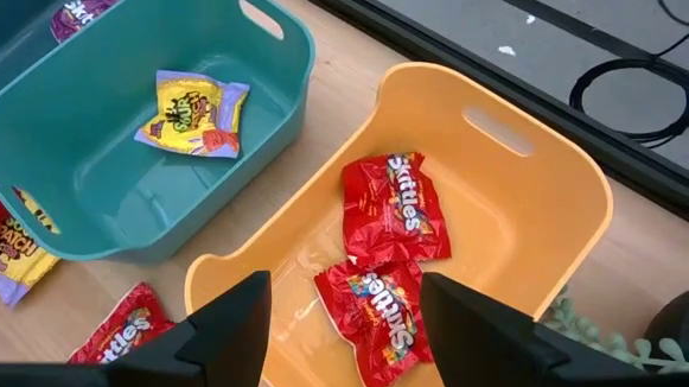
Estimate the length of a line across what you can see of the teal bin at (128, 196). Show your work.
True size ≈ 15.1 cm
Edge pixels: (79, 35), (230, 198)
Size in the image = √((230 - 79)² + (198 - 35)²) = 222 px
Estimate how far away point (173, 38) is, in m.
0.303
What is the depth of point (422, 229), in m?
0.259
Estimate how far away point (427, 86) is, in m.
0.235
